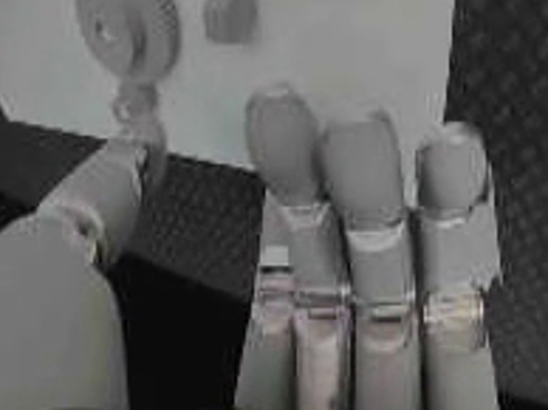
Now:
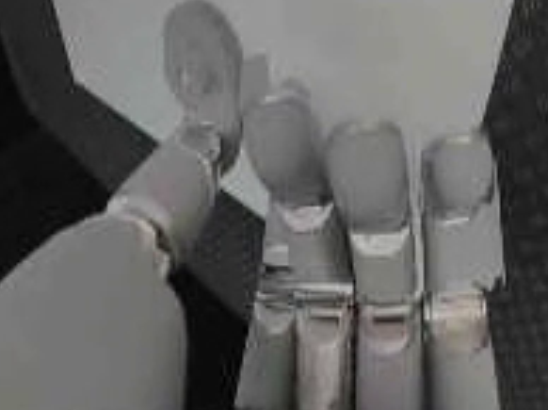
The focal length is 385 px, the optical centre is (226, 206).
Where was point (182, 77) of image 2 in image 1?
[103, 36]
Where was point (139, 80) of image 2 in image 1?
[66, 76]
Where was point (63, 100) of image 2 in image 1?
[2, 147]
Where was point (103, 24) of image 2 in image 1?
[15, 33]
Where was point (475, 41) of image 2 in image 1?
out of view
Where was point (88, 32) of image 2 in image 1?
[5, 53]
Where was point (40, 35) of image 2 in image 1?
out of view
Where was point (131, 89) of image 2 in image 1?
[60, 92]
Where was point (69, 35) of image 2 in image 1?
out of view
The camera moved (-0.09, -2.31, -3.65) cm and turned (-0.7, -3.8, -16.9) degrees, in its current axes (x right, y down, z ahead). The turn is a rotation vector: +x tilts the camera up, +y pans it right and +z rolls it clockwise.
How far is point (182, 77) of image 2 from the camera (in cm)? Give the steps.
In image 1: (103, 36)
Lens distortion: too large to triangulate
Depth by eye ≈ 21.0 cm
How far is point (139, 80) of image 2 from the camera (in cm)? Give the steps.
In image 1: (66, 76)
Lens distortion: too large to triangulate
Depth by eye ≈ 29.0 cm
